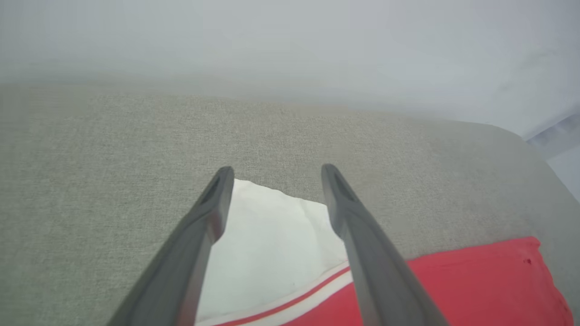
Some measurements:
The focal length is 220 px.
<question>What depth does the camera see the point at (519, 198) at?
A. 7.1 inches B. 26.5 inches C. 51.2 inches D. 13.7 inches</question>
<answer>D.</answer>
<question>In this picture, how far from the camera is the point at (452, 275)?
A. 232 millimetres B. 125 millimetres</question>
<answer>A.</answer>
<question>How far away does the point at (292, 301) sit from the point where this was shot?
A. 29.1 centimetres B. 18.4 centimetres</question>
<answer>B.</answer>
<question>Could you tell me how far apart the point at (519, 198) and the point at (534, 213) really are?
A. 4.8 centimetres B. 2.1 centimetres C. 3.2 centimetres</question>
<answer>C.</answer>
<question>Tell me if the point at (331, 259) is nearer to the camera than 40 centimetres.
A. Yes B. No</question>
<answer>A.</answer>
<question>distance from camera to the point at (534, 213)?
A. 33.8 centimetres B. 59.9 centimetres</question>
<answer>A.</answer>
